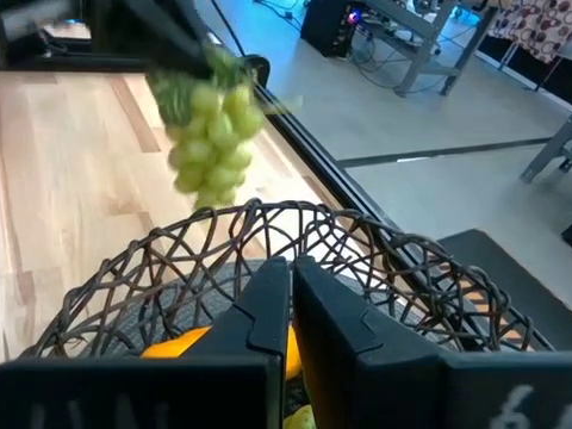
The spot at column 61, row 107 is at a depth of 0.5 meters.
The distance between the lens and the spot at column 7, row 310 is 0.3 meters.
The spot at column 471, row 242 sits 1.9 meters from the camera.
